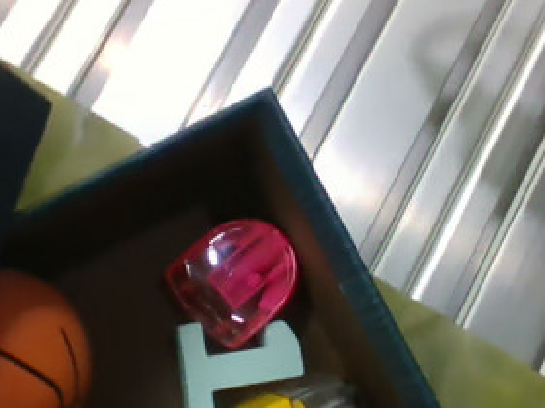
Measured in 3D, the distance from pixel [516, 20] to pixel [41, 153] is 19 cm.
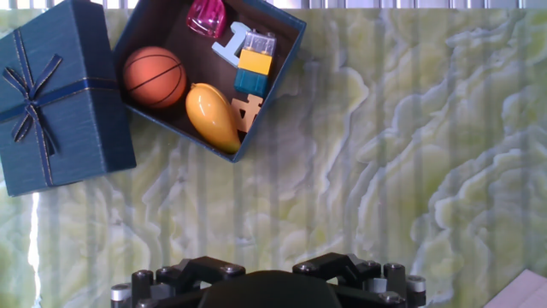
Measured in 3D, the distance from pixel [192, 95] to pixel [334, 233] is 21 cm.
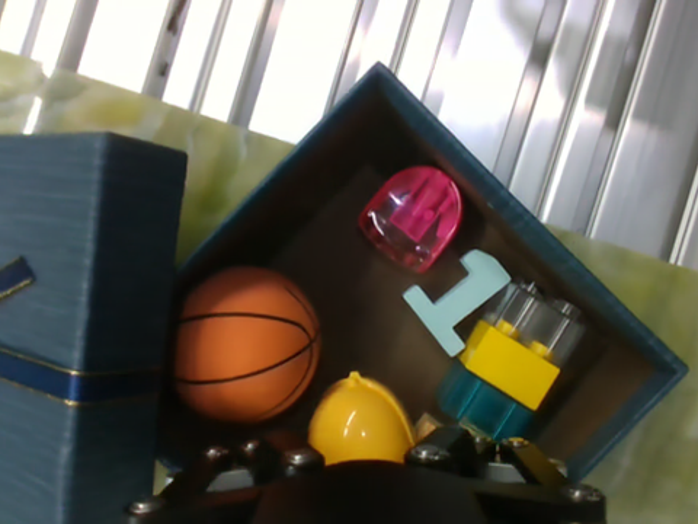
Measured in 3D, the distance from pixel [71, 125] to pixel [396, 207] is 15 cm.
